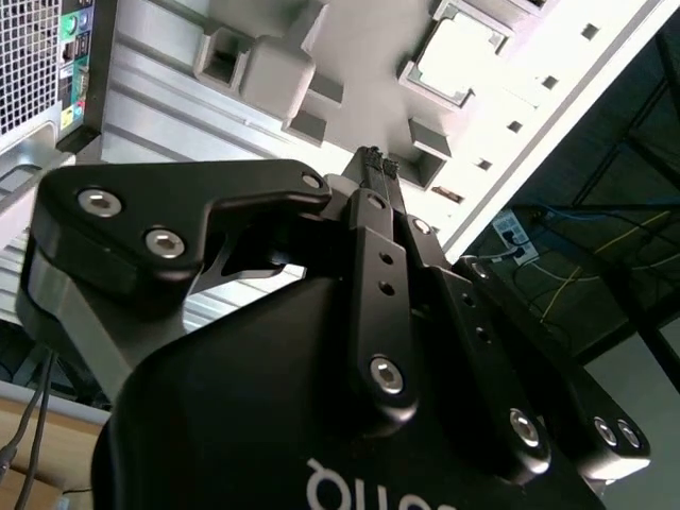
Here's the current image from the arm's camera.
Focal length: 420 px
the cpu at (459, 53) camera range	29.3 centimetres.
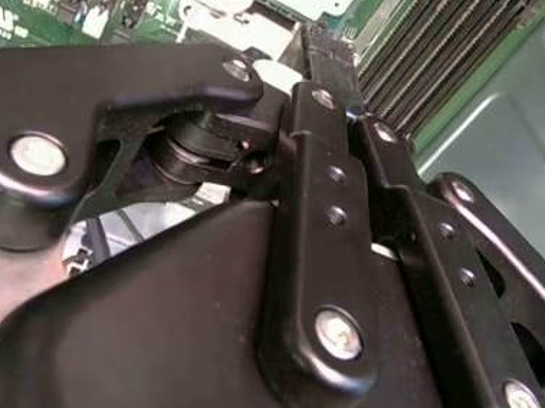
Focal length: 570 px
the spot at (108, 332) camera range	6.3 centimetres.
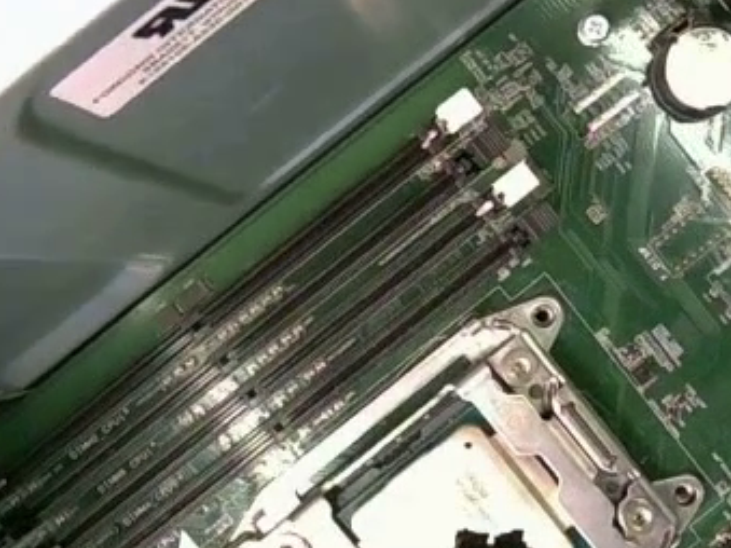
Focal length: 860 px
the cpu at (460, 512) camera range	20.1 centimetres.
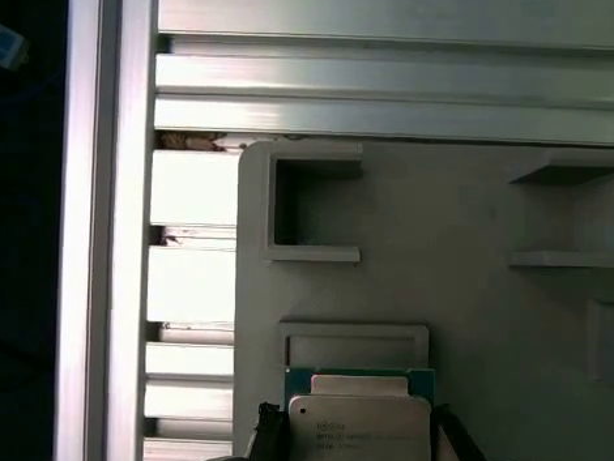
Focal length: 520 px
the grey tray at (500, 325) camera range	20.0 centimetres.
